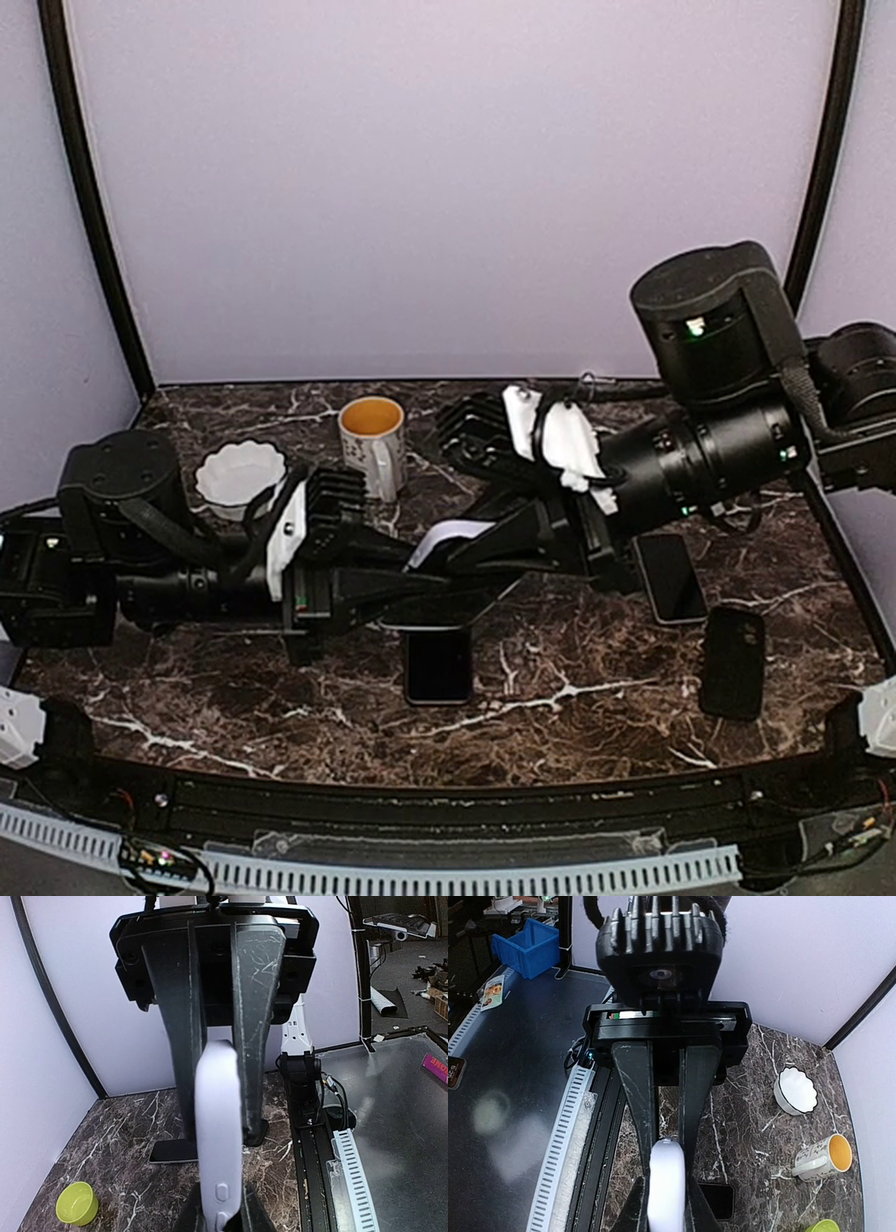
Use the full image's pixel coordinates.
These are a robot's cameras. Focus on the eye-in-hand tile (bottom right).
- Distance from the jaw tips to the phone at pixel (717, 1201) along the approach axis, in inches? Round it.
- 7 in
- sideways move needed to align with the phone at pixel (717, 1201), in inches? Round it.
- 4 in to the right
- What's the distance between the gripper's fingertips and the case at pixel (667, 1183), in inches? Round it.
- 1 in
